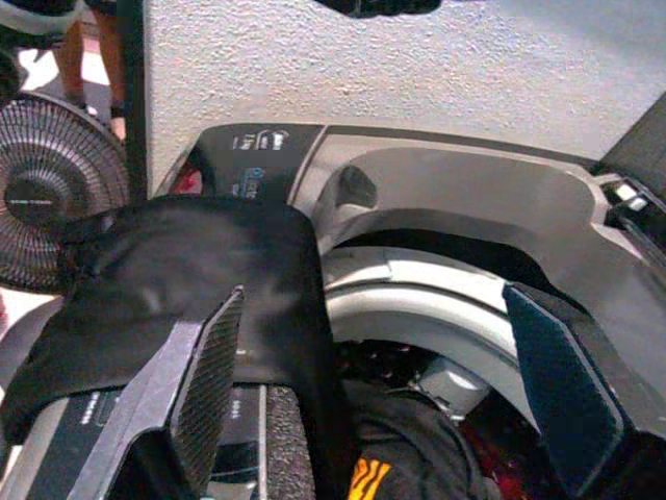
Taking depth into account, what's the distance between point (222,36) and point (594,258) in cm? Roughly is fine.
45 centimetres
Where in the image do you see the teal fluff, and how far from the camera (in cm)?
not visible
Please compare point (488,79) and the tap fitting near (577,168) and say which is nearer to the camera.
not visible
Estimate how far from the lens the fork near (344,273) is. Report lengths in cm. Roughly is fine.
not in frame
